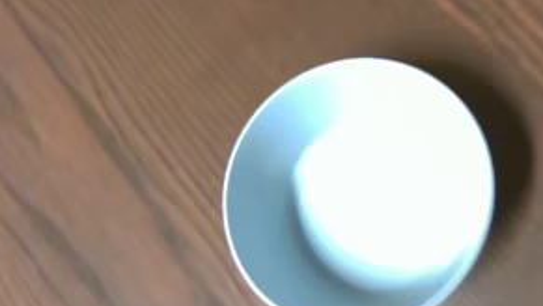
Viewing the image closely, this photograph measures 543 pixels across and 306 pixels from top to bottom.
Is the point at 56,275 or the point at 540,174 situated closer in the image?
the point at 540,174

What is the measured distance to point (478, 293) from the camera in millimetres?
266

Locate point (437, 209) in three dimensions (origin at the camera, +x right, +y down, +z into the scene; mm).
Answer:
(80, 27, 282)

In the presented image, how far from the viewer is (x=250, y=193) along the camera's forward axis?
0.301 metres

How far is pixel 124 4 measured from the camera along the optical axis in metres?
0.394

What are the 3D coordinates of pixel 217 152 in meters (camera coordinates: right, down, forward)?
(-0.028, 0.000, 0.341)

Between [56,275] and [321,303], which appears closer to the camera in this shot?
[321,303]

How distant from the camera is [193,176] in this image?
344 mm

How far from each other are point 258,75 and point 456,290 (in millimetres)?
158

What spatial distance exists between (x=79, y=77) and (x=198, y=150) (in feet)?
0.325

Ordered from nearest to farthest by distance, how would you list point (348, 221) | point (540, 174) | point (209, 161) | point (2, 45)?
point (540, 174) < point (348, 221) < point (209, 161) < point (2, 45)

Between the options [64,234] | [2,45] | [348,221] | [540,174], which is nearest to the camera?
[540,174]

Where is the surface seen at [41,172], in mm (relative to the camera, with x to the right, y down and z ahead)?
(-133, 12, 387)

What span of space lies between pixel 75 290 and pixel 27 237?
1.90 inches

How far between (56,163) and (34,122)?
0.109ft

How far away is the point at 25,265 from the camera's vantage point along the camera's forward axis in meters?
0.375

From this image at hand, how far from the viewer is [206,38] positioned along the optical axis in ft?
1.192

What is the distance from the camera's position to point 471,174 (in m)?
0.275

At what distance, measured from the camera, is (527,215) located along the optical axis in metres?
0.266

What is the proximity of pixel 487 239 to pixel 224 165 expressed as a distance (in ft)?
0.477

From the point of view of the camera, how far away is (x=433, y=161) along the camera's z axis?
0.288 m

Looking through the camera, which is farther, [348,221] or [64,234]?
[64,234]

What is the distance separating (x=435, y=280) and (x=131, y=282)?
0.548 ft
